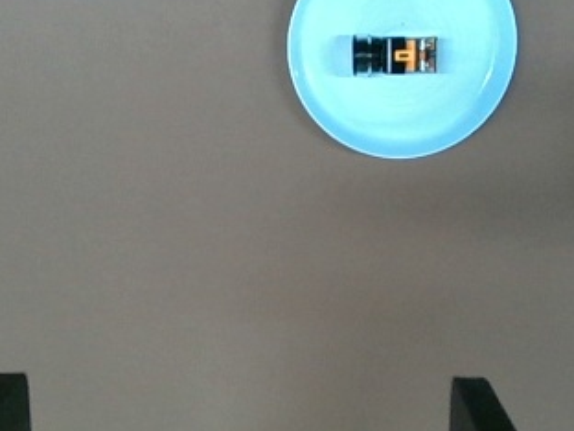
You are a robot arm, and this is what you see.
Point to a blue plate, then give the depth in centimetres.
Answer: (401,45), 56 cm
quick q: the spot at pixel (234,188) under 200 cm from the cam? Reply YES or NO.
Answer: YES
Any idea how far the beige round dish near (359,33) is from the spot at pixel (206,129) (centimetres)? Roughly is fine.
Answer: no beige round dish in this image
